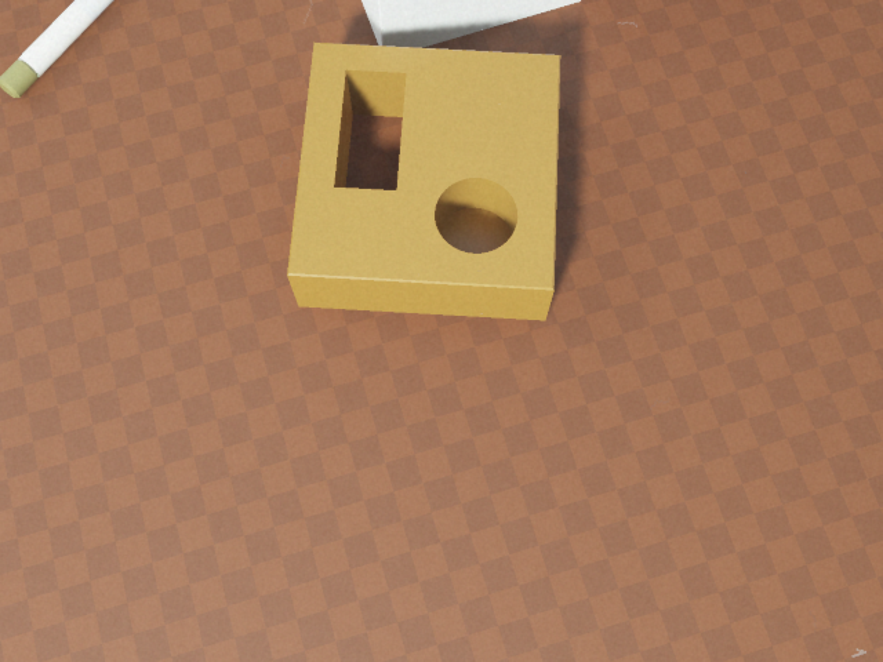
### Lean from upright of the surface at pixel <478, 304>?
0°

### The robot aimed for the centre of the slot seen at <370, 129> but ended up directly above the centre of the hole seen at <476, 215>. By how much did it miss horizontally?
0.041 metres

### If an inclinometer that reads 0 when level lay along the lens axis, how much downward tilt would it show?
71°

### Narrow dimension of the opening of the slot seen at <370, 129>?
0.018 metres

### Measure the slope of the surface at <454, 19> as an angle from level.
90°

